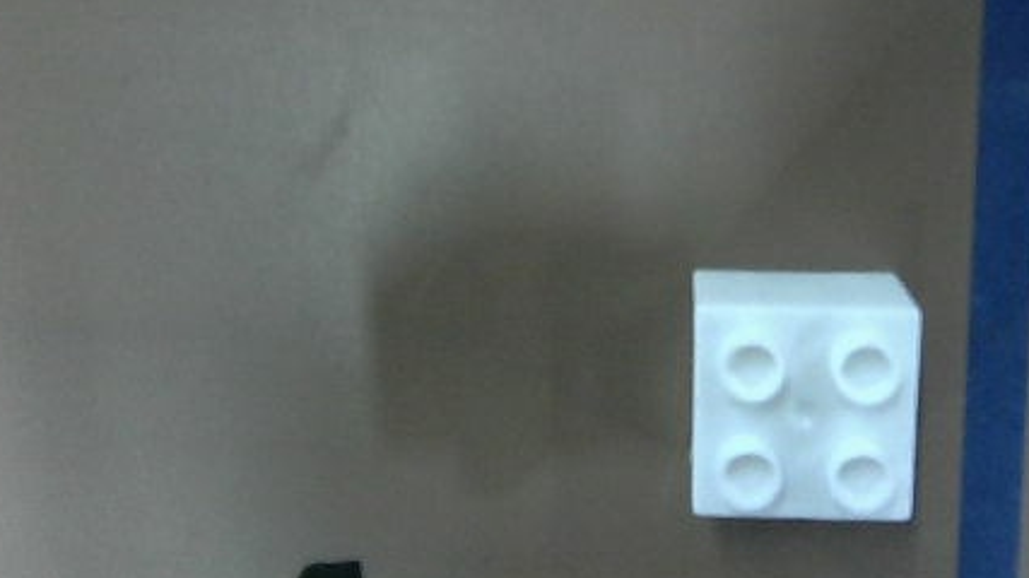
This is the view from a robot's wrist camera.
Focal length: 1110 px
required jaw opening for the block ... 3.1 cm.
the block depth value ... 15.4 cm.
